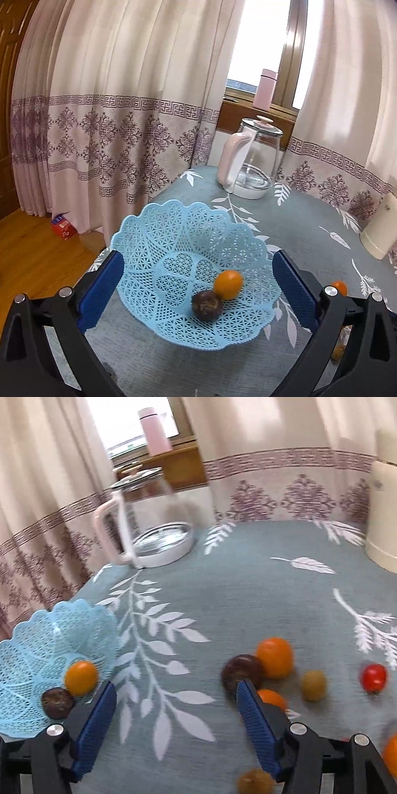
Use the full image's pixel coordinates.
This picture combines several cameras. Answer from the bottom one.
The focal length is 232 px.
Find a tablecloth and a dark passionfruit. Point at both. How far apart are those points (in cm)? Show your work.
Tablecloth: pixel (254, 586), depth: about 32.2 cm
Dark passionfruit: pixel (241, 673), depth: about 19.9 cm
Gap in the image plane: about 11.3 cm
Depth gap = 32.2 - 19.9 = 12.3 cm
Total distance = sqrt(gap in the image plane^2 + depth gap^2) = sqrt(11.3^2 + 12.3^2) = 16.7 cm
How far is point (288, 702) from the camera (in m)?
0.188
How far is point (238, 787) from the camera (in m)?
0.136
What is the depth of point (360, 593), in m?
0.245
